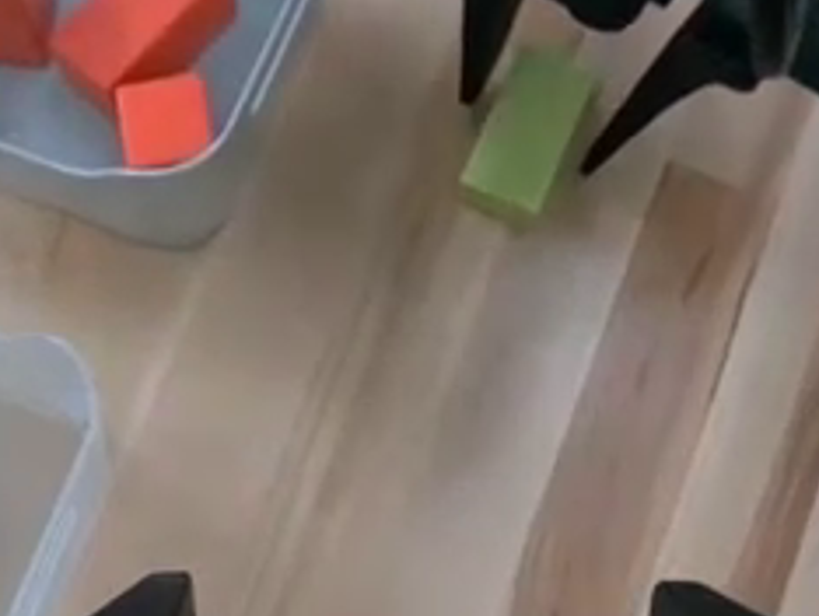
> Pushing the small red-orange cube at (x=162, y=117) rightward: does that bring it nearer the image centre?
yes
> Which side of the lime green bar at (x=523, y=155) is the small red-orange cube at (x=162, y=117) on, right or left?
left
